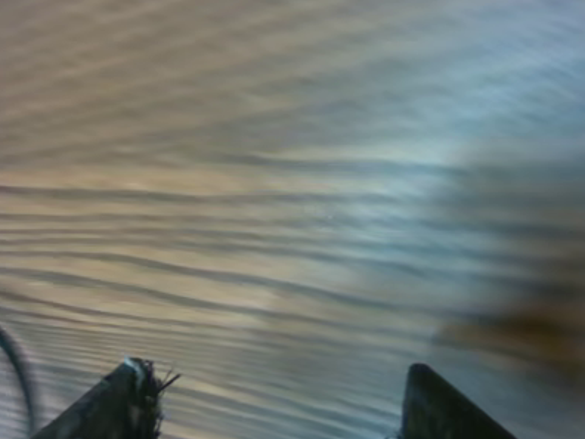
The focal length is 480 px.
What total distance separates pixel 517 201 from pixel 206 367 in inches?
3.96

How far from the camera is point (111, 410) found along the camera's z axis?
0.238 ft

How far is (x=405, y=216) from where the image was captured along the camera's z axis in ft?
0.406

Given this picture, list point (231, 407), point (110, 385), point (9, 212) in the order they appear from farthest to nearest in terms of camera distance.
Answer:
point (9, 212), point (231, 407), point (110, 385)

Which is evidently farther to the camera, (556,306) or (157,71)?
(157,71)

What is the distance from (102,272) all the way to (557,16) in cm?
15.1

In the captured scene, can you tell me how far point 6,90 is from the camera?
178mm

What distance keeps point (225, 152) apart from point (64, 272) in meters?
0.078

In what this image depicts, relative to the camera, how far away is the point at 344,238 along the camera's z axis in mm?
130

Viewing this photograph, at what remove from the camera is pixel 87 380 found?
0.168m

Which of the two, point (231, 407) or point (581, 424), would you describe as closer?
point (581, 424)

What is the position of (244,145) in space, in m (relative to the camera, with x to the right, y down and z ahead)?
(-0.014, -0.022, 0.141)

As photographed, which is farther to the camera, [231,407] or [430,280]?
[231,407]

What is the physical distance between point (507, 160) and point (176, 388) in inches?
4.64

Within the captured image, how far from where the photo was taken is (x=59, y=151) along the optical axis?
169 millimetres

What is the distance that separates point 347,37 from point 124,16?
3.06 inches

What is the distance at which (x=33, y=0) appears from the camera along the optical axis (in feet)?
0.563

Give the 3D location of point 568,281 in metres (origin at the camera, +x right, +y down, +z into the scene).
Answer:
(0.063, 0.014, 0.111)

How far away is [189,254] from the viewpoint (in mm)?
149

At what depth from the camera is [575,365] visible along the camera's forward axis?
0.111 m

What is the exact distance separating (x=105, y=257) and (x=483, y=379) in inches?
4.79

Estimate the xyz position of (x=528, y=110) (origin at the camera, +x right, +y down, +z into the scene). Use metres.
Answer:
(0.055, -0.026, 0.112)

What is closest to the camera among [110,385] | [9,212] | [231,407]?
[110,385]
